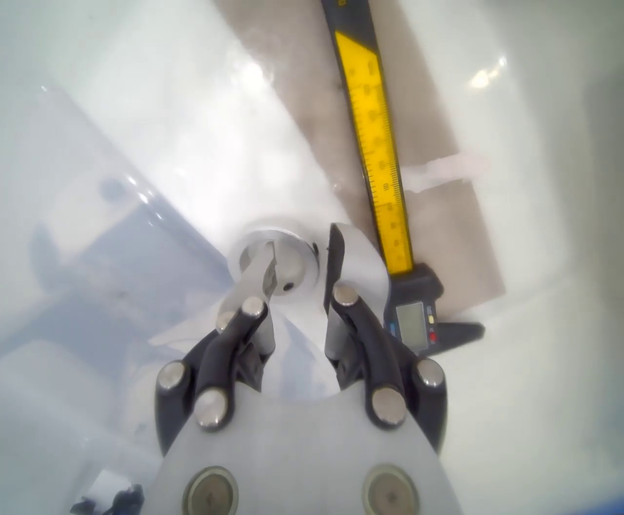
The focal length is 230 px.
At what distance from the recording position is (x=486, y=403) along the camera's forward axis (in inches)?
7.94

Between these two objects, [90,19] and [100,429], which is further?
[100,429]

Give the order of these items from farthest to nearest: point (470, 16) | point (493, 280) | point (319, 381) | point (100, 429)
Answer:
point (100, 429) > point (319, 381) > point (493, 280) > point (470, 16)

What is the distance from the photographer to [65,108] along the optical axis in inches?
4.19

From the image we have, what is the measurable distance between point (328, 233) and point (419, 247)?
2.05 inches

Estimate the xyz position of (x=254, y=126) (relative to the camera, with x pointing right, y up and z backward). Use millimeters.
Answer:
(-22, 56, -106)

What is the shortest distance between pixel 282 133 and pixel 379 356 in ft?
0.32

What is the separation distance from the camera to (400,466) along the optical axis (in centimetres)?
4.7

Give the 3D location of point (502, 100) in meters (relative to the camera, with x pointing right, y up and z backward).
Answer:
(0.087, 0.065, -0.093)

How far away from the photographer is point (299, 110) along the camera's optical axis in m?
0.10

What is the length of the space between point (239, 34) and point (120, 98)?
0.06 metres

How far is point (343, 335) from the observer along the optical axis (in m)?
0.09

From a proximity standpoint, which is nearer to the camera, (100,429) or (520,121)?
(520,121)

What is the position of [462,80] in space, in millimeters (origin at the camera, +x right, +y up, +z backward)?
(67, 71, -92)

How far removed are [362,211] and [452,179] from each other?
4.6 cm

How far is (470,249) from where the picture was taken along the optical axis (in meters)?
0.13

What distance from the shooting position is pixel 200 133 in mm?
109

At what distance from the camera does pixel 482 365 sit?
0.578 ft

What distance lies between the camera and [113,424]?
0.960ft

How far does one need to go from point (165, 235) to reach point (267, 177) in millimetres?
71

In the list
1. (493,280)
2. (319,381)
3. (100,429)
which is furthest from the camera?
(100,429)

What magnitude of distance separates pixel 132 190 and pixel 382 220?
0.13 meters

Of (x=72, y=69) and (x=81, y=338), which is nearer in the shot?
(x=72, y=69)
